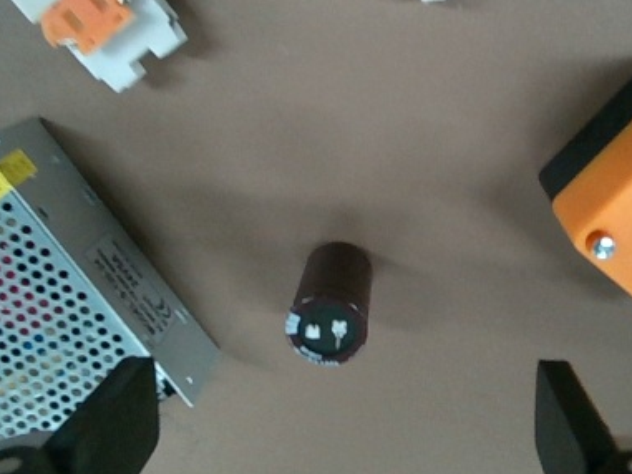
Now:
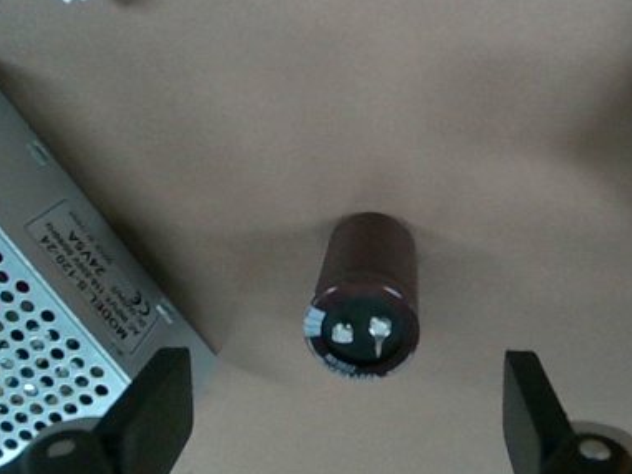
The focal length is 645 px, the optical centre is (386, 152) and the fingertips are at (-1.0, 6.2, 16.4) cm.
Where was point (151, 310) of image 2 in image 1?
[172, 314]
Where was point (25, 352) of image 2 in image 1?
[81, 343]
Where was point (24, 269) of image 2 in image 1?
[83, 283]
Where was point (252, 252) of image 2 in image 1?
[248, 270]
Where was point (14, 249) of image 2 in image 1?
[76, 269]
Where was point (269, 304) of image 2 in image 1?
[260, 309]
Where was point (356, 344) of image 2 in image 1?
[322, 340]
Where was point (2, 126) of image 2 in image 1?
[64, 176]
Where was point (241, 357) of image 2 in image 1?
[238, 350]
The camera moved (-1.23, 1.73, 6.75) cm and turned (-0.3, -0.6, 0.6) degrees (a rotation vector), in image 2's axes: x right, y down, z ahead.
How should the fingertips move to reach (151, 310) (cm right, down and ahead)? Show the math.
Same point in image 1: (172, 314)
Lens distortion: small
Without the rotation = (172, 314) rotated by (0.3, 0.6, -0.6) degrees = (181, 312)
Disparity in x = 181 - 151 = 30 px
Pixels from centre = 181 - 386 = -205 px
Depth = (focal length * move right - pixels from centre * move ahead) / disparity = (645 * (-1.23) - (-205) * 6.75) / 30 = (-793.35 - (-1383.75)) / 30 = 590.4 / 30 = 19.7 cm
Right of the camera = (x - centre x) * depth / focal length = (151 - 386) * 19.7 / 645 = -7.2 cm
Down from the camera = (y - centre y) * depth / focal length = (310 - 152) * 19.7 / 645 = 4.8 cm
Offset = (right, down, depth) - fingertips = (-7.2, 4.8, 19.7) - (-1.0, 6.2, 16.4) = (-6.2, -1.4, 3.3) cm
Would closing now pinch that exact spot? no
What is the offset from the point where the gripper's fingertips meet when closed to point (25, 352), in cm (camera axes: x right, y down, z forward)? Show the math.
Same point in image 1: (81, 343)
Lens distortion: small
Without the rotation = (81, 343) rotated by (0.3, 0.6, -0.6) degrees = (92, 342)
Disparity in x = 92 - 25 = 67 px
Pixels from centre = 92 - 386 = -294 px
Depth = (focal length * move right - pixels from centre * move ahead) / disparity = (645 * (-1.23) - (-294) * 6.75) / 67 = (-793.35 - (-1984.5)) / 67 = 1191.15 / 67 = 17.8 cm
Right of the camera: about -10.1 cm
Down from the camera: about 5.6 cm
Offset = (right, down, depth) - fingertips = (-10.1, 5.6, 17.8) - (-1.0, 6.2, 16.4) = (-9.1, -0.6, 1.4) cm
Would closing now pinch that exact spot? no
